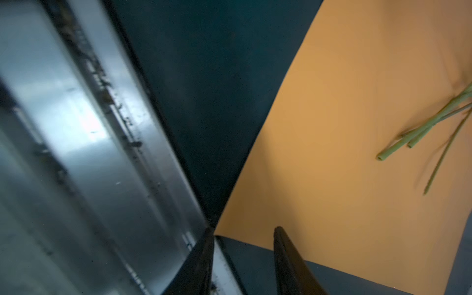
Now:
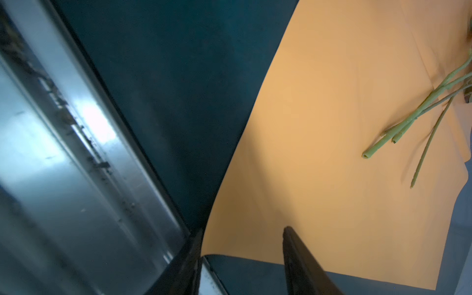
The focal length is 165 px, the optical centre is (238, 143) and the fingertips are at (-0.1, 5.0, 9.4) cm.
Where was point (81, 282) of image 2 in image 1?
[111, 251]
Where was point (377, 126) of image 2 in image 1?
[393, 129]
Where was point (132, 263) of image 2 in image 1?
[155, 238]
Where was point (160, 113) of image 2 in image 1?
[190, 99]
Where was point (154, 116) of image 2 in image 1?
[185, 102]
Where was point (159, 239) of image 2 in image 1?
[180, 218]
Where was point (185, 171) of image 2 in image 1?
[208, 156]
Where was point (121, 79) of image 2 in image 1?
[158, 65]
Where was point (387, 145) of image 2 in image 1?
[402, 149]
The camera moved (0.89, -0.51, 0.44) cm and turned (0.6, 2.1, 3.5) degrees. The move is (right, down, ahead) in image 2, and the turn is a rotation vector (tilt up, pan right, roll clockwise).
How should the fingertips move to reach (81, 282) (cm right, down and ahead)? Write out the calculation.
Same point in image 1: (111, 251)
Lens distortion: small
With the camera's turn undone = (111, 251) rotated by (-0.6, -2.1, -3.5) degrees = (107, 265)
Parallax in x = 107 − 81 = 26 px
Pixels from centre = 107 − 238 = -131 px
Depth = (focal length × move right − pixels from centre × move ahead) / parallax = (165 × 0.89 − (-131) × 0.44) / 26 = (146.85 − (-57.64)) / 26 = 204.49 / 26 = 7.9 cm
Right of the camera ≈ -7.5 cm
Down from the camera ≈ 6.2 cm
From the fingertips = (right, down, depth) − fingertips = (-7.5, 6.2, 7.9) − (-0.1, 5.0, 9.4) = (-7.4, 1.2, -1.5) cm
Between the fingers? no
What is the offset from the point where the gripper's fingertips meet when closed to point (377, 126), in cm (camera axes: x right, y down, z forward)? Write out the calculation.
Same point in image 1: (393, 129)
Lens distortion: small
With the camera's turn undone = (393, 129) rotated by (-0.6, -2.1, -3.5) degrees = (381, 122)
Parallax in x = 381 − 377 = 4 px, too small to triangulate
Depth ≈ 18.6 cm
Right of the camera = (x − centre x) × depth / focal length = (377 − 238) × 18.6 / 165 = 15.7 cm
Down from the camera = (y − centre y) × depth / focal length = (126 − 143) × 18.6 / 165 = -1.9 cm
From the fingertips = (right, down, depth) − fingertips = (15.7, -1.9, 18.6) − (-0.1, 5.0, 9.4) = (15.8, -6.9, 9.2) cm
Between the fingers? no
